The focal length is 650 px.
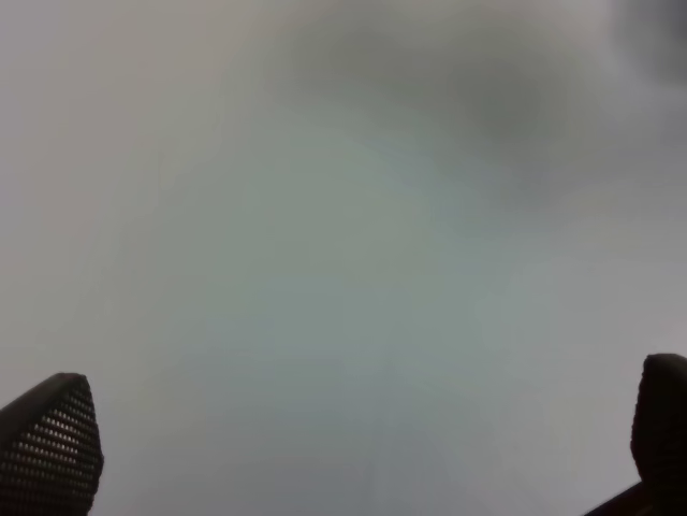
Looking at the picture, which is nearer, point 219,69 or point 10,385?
point 10,385

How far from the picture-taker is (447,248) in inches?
14.72

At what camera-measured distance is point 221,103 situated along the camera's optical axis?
0.411 metres

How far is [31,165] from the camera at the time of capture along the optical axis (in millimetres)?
402

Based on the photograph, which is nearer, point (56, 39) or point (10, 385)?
point (10, 385)

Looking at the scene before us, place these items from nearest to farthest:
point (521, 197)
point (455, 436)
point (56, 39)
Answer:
point (455, 436)
point (521, 197)
point (56, 39)

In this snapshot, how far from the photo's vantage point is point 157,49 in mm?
424

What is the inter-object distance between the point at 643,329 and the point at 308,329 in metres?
0.180

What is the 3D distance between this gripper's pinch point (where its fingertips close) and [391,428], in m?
0.232

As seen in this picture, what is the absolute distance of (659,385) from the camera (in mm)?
111

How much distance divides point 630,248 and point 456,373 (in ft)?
0.397

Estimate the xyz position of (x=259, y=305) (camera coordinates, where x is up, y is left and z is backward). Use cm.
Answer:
(-2.6, 4.9, -36.8)

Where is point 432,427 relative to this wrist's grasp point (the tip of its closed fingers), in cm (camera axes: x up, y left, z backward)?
(-6.0, -4.1, -22.3)

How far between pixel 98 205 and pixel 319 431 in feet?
0.614

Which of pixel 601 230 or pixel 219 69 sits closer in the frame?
pixel 601 230

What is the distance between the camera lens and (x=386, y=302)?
36.5 centimetres

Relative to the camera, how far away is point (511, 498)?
0.330 m

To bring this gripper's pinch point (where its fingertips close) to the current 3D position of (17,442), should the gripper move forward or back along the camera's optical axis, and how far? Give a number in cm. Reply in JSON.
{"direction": "back", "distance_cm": 2.6}

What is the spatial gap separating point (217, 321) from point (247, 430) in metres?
0.062

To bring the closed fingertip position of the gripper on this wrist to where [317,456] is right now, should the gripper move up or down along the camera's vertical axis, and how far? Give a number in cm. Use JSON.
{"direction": "down", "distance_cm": 7.4}

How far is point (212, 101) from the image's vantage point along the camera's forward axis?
41.2cm

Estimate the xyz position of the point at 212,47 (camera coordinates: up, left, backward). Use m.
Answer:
(0.136, 0.087, -0.424)

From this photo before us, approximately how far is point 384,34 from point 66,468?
368 mm

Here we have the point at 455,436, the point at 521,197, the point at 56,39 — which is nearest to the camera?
the point at 455,436

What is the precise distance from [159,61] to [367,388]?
0.806ft

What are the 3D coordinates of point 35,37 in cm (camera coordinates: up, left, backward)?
(14.4, 20.2, -42.9)

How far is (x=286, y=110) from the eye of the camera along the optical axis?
16.07 inches
